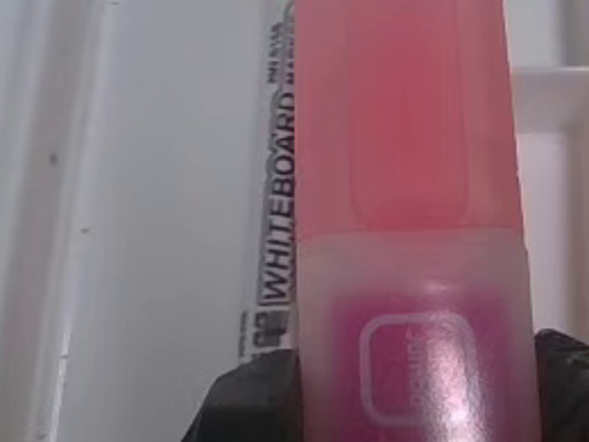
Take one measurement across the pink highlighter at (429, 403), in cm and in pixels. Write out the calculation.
Real size: about 2.2 cm
Edge pixels: (305, 405), (536, 402)
Size in pixels = sqrt((536 - 305)^2 + (405 - 402)^2) = 231 px
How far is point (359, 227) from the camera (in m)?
0.090
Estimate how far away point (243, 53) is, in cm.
13.9
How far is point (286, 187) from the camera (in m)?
0.115
